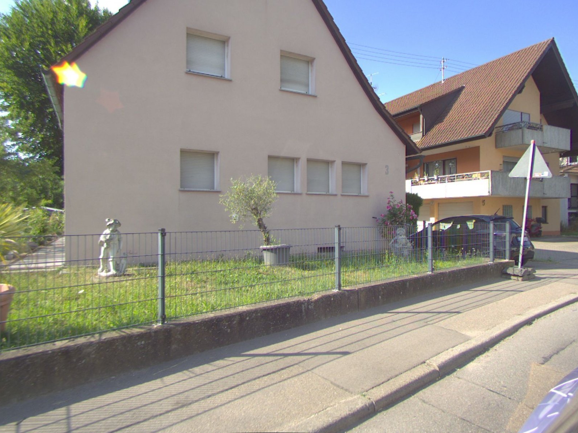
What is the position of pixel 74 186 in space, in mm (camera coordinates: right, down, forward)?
(-4584, -625, 7486)

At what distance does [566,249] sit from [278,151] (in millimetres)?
13389

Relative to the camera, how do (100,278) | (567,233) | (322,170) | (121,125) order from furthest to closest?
1. (567,233)
2. (322,170)
3. (121,125)
4. (100,278)

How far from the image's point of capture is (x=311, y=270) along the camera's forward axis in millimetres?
7405

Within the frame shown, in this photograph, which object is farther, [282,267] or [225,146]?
[225,146]

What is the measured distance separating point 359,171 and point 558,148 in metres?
17.2

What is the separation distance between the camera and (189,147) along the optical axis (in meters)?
8.63

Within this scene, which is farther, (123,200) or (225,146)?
(225,146)

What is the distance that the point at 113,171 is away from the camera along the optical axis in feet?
25.7

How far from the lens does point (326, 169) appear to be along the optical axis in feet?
35.7

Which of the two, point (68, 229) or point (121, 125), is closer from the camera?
point (68, 229)

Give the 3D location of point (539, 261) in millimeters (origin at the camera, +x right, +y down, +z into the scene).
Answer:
(8048, 1385, 11913)

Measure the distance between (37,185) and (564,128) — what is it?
26.4m

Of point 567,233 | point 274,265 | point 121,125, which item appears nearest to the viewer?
point 274,265

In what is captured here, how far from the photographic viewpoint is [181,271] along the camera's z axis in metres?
6.82

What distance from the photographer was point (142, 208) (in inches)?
321

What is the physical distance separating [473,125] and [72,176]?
61.9 ft

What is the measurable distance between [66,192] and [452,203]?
68.8 feet

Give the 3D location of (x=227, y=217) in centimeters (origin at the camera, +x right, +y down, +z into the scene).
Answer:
(-159, 1, 910)

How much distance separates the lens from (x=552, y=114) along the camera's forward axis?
23.9m

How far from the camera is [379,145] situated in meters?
11.5

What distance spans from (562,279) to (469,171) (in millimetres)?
14352

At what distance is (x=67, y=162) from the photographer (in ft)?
24.3
